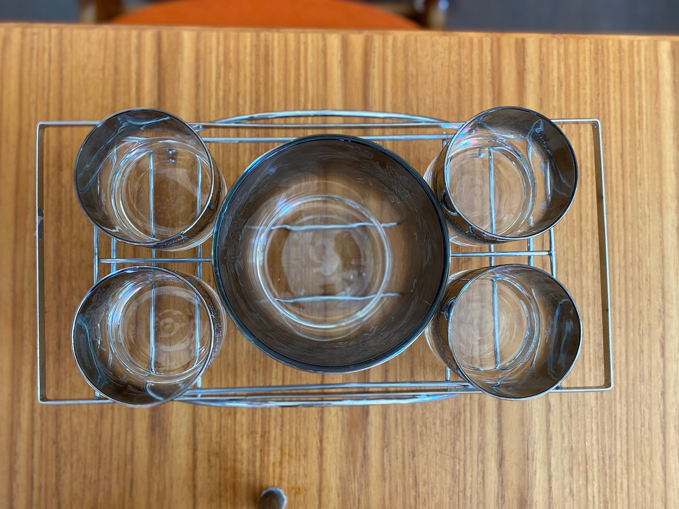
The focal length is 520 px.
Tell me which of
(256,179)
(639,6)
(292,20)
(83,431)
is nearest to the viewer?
(256,179)

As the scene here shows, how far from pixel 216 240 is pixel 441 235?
0.56ft

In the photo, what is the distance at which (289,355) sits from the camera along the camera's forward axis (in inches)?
15.6

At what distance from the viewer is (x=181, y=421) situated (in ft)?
1.72

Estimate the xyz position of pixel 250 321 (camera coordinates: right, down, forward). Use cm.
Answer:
(-7, 5, 41)

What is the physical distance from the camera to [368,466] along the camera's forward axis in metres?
0.53

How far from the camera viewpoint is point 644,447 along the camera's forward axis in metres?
0.55

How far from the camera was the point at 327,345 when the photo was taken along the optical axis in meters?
0.44

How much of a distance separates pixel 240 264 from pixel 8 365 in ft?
0.91

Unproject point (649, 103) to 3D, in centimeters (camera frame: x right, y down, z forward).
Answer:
(34, -16, 56)

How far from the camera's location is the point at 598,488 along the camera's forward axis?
1.78 feet

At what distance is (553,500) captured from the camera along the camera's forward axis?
1.77 ft

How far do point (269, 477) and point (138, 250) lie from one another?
0.27 meters

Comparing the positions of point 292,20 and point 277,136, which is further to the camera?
point 292,20

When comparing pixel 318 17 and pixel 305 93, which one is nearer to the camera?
pixel 305 93

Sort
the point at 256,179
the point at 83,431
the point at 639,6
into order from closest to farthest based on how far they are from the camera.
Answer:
the point at 256,179, the point at 83,431, the point at 639,6

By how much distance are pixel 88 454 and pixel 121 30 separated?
436 mm

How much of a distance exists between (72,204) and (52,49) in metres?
0.16

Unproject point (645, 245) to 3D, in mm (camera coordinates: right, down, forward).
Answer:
(326, -10, 557)

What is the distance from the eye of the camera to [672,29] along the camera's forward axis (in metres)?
1.31

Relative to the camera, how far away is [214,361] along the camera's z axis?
1.73 feet

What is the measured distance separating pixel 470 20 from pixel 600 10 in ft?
1.09

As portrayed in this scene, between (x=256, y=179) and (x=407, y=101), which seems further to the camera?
(x=407, y=101)
